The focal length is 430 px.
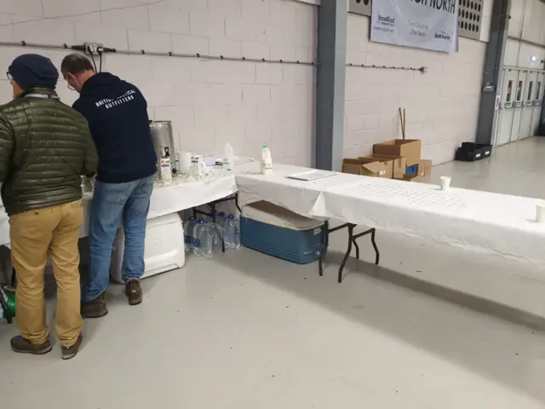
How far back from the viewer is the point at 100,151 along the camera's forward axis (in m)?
2.16

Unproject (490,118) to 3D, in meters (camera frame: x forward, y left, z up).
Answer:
(8.11, -4.15, 1.63)

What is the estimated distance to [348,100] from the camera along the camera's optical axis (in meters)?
5.05

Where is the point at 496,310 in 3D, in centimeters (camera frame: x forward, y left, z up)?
(245, -129, -61)

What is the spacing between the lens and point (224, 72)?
373 centimetres

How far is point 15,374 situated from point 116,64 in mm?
2116

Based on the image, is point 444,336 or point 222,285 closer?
point 444,336

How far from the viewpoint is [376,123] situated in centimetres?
562

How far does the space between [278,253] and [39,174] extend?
182 centimetres

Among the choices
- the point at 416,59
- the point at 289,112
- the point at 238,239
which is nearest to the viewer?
the point at 238,239

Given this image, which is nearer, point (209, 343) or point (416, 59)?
point (209, 343)

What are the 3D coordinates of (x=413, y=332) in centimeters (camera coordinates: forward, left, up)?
(222, -74, -67)

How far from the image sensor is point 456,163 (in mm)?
7379

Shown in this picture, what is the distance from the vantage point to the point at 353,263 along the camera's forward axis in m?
3.11

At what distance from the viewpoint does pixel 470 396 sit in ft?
5.74

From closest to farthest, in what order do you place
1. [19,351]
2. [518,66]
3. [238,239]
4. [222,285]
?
[19,351] < [222,285] < [238,239] < [518,66]

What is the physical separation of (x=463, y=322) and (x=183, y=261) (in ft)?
6.05

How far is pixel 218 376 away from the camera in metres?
1.89

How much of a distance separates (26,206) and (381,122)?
4.77 meters

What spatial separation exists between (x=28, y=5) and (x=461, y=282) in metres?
3.27

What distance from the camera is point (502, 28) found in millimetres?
7578

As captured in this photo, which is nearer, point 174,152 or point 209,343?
point 209,343

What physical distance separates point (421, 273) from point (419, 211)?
1.01 metres
